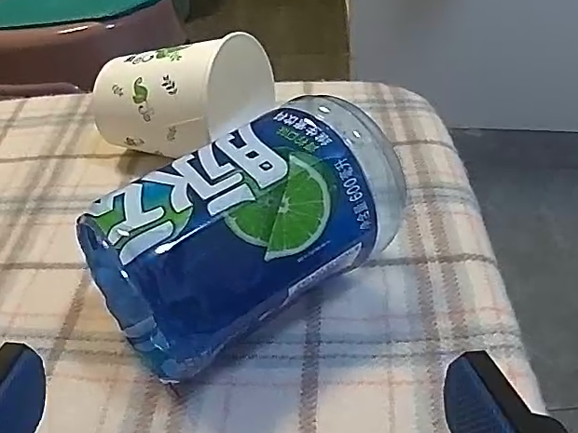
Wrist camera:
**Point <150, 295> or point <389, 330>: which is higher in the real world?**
It's point <150, 295>.

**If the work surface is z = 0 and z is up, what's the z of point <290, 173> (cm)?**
It's 6.2 cm up.

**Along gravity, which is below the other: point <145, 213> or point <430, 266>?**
It's point <430, 266>.

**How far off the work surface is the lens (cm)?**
The camera is at 17.1 cm.

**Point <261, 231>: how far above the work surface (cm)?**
Its height is 5.3 cm.

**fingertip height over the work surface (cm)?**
The tips are 6.4 cm up.

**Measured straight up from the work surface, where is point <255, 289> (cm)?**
Its height is 3.8 cm.

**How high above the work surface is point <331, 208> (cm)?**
Its height is 4.9 cm.

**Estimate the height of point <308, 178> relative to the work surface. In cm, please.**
It's 5.9 cm up.

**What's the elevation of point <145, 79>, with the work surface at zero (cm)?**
It's 5.1 cm up.

